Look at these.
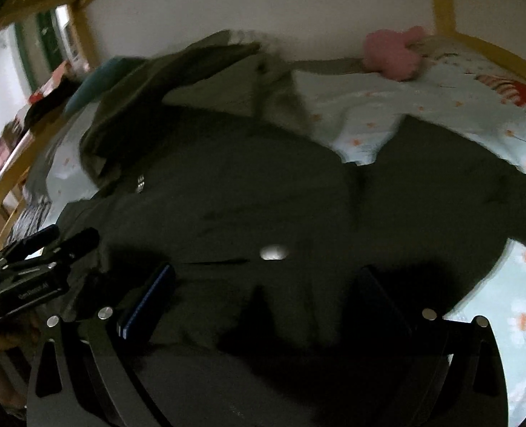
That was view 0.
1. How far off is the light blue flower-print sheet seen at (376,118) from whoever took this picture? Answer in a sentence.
The range from the camera to the light blue flower-print sheet seen at (376,118) is 16.7 in.
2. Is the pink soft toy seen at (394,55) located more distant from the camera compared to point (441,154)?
yep
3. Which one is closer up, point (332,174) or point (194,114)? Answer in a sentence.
Checking point (332,174) against point (194,114), the one with less depth is point (332,174).
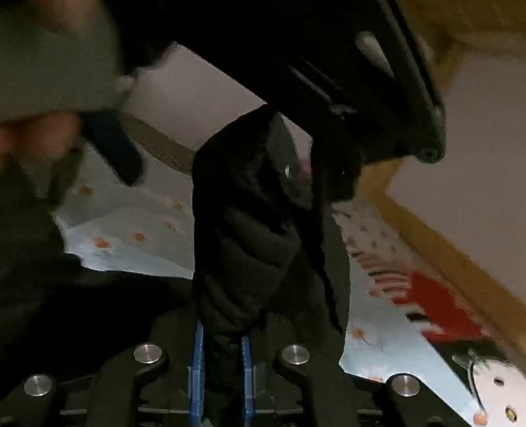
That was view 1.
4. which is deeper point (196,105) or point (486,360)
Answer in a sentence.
Depth comparison of point (196,105) and point (486,360): the farther is point (196,105).
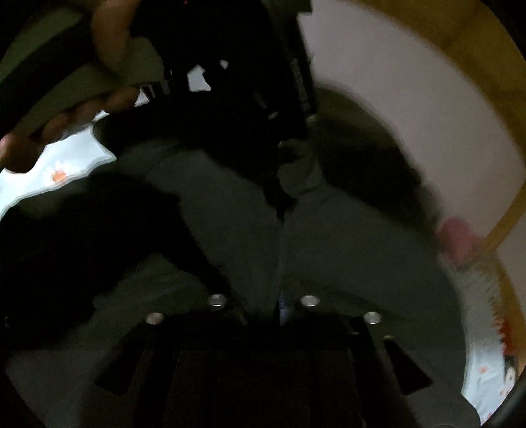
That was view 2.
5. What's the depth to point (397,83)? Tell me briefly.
The distance from the camera to point (397,83) is 29.0 in.
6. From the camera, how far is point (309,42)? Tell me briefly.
Point (309,42) has a depth from the camera of 33.1 in.
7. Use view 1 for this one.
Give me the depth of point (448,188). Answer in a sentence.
Relative to the camera, point (448,188) sits at a depth of 39.4 in.
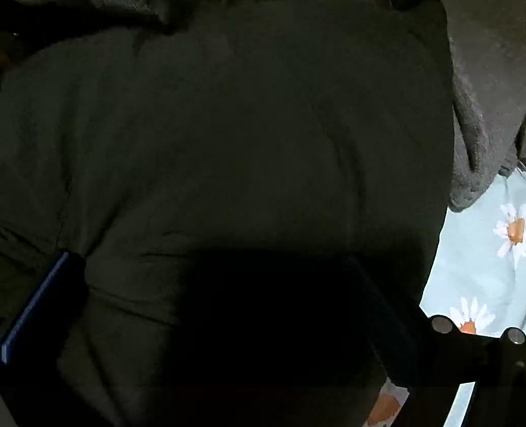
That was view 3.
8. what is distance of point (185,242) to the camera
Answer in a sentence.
The estimated depth of point (185,242) from the camera is 4.0 in.
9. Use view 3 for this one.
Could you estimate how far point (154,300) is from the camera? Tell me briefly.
Point (154,300) sits 3.8 in from the camera.
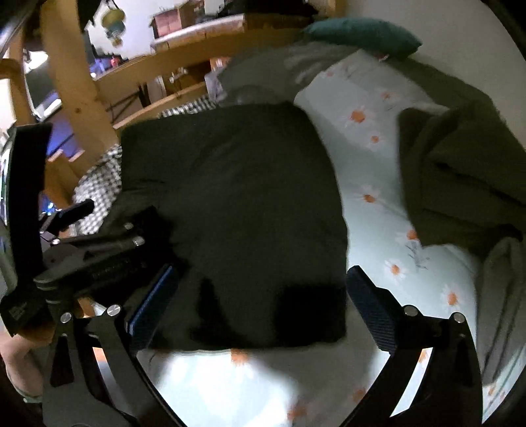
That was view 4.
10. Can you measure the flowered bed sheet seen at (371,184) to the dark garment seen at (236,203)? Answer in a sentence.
The vector from the flowered bed sheet seen at (371,184) to the dark garment seen at (236,203) has a length of 9.6 in.
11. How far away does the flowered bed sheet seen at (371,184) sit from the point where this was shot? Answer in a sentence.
The flowered bed sheet seen at (371,184) lies at roughly 11.8 in from the camera.
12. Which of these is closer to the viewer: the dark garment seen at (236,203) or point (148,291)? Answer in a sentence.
Comparing the dark garment seen at (236,203) and point (148,291), the smaller distance from the camera belongs to point (148,291).
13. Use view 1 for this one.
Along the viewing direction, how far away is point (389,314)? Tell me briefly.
The distance from the camera to point (389,314) is 23.2 in.
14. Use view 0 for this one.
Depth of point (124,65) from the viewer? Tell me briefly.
The distance between the lens and point (124,65) is 24.9 in.
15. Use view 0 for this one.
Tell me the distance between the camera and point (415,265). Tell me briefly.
The distance from the camera to point (415,265) is 6.3 in.
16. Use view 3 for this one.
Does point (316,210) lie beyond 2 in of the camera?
yep
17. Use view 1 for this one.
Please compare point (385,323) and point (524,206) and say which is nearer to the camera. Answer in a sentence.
Out of point (385,323) and point (524,206), closest to the camera is point (385,323).
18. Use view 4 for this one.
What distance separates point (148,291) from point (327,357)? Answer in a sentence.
In the real scene, point (148,291) and point (327,357) are separated by 7.5 in, point to point.
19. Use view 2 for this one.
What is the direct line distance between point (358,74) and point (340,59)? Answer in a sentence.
The actual distance between point (358,74) and point (340,59) is close to 5.1 in.
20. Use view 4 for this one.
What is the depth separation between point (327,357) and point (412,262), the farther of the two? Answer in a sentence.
Point (412,262) sits deeper in the scene than point (327,357), by 2.3 in.
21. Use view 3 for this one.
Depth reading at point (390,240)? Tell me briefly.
Looking through the camera, point (390,240) is about 4.4 in away.
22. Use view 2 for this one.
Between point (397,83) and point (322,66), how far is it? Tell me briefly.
distance from point (322,66) to point (397,83) is roughly 16.7 in
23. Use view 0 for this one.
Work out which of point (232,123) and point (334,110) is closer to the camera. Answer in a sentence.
From the camera's viewpoint, the closer of point (232,123) and point (334,110) is point (232,123).
